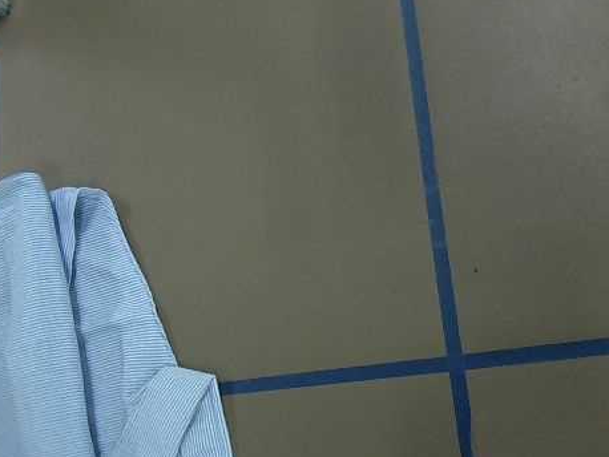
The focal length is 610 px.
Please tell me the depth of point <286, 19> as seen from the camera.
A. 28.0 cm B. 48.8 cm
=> B
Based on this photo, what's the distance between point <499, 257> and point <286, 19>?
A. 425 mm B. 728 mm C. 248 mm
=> C
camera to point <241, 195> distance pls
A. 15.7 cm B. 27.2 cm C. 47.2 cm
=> C
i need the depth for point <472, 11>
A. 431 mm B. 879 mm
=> A
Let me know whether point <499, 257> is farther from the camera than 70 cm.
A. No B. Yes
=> A
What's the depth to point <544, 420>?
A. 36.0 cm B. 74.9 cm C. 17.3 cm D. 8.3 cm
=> A
